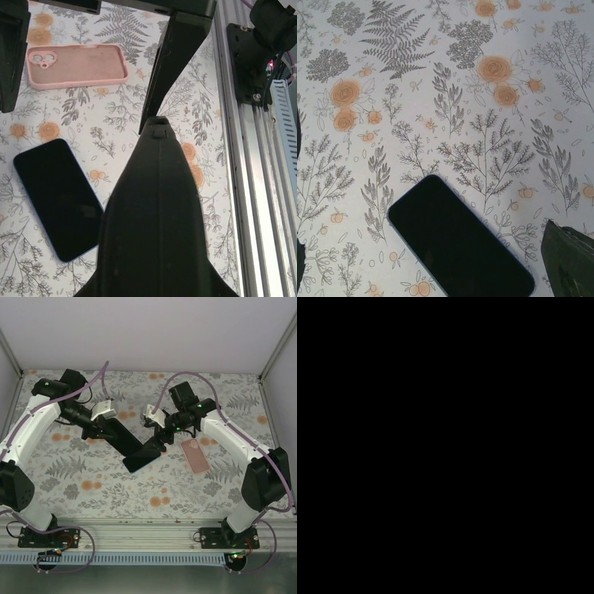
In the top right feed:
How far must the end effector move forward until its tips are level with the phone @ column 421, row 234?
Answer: 13.3 centimeters
